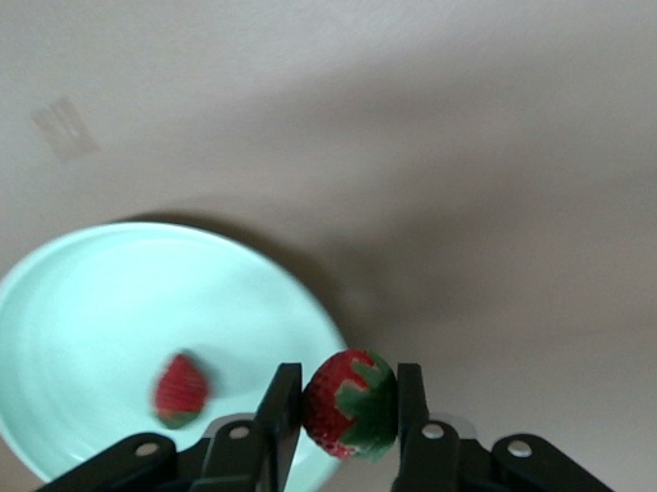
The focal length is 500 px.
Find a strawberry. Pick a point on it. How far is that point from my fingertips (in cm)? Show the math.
Where the fingertips would meet: at (347, 392), depth: about 16.4 cm
Strawberry: at (347, 405), depth: about 14.3 cm
Ahead = object depth - fingertip depth = 14.3 - 16.4 = -2.1 cm
Right of the fingertips: about 0.1 cm
Down from the fingertips: about -0.4 cm
Distance = sqrt(ahead^2 + right^2 + down^2) = sqrt((-2.1)^2 + 0.1^2 + (-0.4)^2) = 2.1 cm
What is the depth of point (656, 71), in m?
0.237
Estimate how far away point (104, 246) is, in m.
0.251
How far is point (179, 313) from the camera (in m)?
0.273
